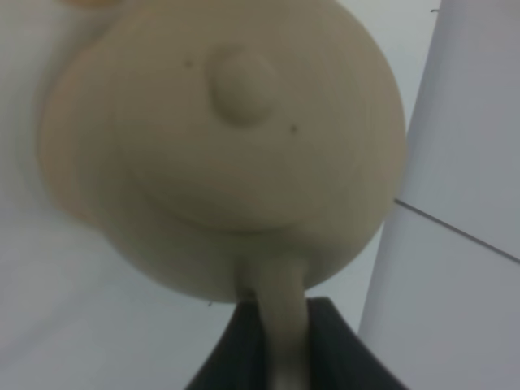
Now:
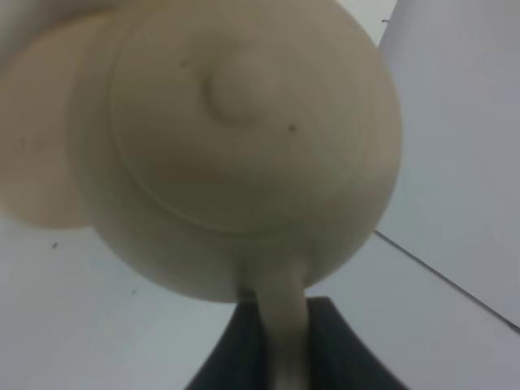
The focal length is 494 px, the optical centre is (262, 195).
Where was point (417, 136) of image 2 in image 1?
[486, 127]
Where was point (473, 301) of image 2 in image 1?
out of view
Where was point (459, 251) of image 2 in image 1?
out of view
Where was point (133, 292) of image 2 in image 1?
[205, 307]
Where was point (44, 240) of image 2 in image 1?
[111, 253]
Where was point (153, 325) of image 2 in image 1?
hidden
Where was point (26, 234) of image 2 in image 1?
[94, 247]
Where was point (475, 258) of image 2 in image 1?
out of view
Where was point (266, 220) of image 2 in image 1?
[260, 165]
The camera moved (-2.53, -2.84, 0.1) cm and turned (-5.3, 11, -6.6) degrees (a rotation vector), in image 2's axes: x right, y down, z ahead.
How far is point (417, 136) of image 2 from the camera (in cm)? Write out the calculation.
Match in image 1: (486, 127)
Lens distortion: small
Corrected for the turn = (486, 127) rotated by (5.3, -11, 6.6) degrees = (390, 106)
Shift in y = 106 - 136 = -30 px
Pixels from centre = 106 - 195 = -89 px
Depth = (focal length * move down - pixels from centre * move ahead) / shift = (494 * (-2.84) - (-89) * 0.1) / (-30) = (-1402.96 - (-8.9)) / (-30) = -1394.06 / (-30) = 46.5 cm
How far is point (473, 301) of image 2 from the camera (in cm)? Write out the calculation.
Match in image 1: out of view, so can't triangulate
Depth by eye ≈ 45.2 cm
